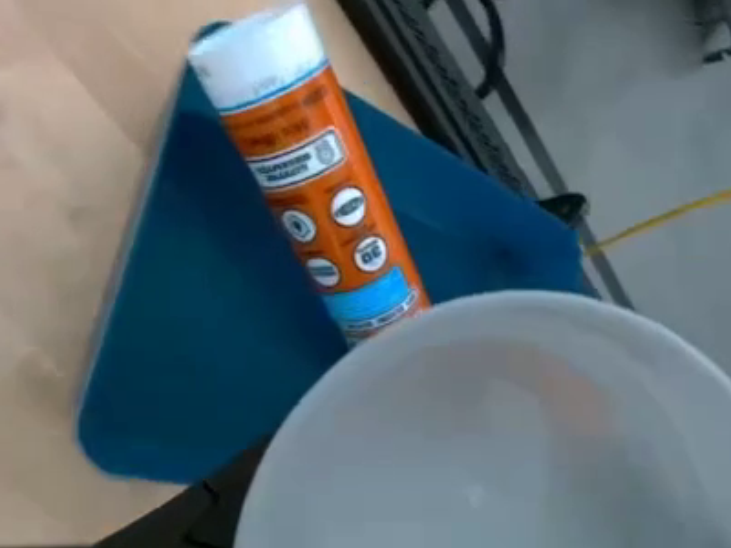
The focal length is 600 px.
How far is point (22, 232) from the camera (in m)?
0.255
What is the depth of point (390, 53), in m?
0.366
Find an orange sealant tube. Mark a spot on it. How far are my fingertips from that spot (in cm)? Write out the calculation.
Where the fingertips would meet: pixel (452, 430), depth: about 10.9 cm
Orange sealant tube: pixel (260, 61), depth: about 21.3 cm
Ahead = object depth - fingertip depth = 21.3 - 10.9 = 10.4 cm
Right of the fingertips: about -5.9 cm
Down from the fingertips: about -11.5 cm
Total distance = sqrt(ahead^2 + right^2 + down^2) = sqrt(10.4^2 + (-5.9)^2 + (-11.5)^2) = 16.6 cm
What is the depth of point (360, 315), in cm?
27.9
